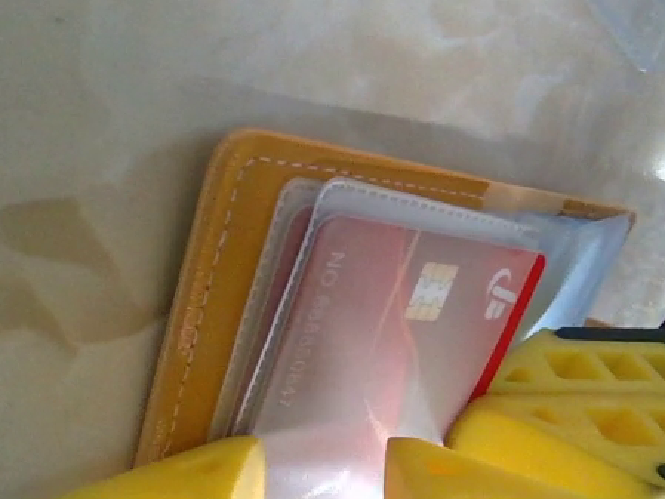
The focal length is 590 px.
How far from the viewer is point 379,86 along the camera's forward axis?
0.317 ft

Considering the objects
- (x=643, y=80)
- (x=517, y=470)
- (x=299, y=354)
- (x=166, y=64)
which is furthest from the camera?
(x=643, y=80)

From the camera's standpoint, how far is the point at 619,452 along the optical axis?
0.108 m

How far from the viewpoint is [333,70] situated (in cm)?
8.8

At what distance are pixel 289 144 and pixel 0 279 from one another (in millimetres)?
37

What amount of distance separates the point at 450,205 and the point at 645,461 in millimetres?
60

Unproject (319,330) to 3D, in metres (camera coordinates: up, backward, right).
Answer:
(-0.012, -0.089, -0.002)

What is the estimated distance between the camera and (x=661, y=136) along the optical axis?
22.4cm

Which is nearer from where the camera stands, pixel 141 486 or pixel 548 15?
pixel 141 486

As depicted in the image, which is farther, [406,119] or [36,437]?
[406,119]

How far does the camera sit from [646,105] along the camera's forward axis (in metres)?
0.199

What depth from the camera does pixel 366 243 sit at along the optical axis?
87mm

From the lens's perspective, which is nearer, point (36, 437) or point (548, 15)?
point (36, 437)

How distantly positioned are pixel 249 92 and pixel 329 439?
60 mm

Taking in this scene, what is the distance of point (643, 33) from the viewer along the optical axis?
17.4 cm

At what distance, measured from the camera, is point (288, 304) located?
3.30 inches

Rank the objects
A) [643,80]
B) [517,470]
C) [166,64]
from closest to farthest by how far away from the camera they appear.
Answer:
[166,64] < [517,470] < [643,80]

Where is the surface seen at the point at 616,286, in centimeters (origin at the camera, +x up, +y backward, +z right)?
(-1.6, -25.2, 12.2)

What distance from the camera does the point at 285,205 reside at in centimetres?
7.7

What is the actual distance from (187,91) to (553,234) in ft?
0.325

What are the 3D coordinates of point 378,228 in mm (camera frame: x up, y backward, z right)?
(3, -88, 7)

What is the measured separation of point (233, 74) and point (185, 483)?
0.052 meters
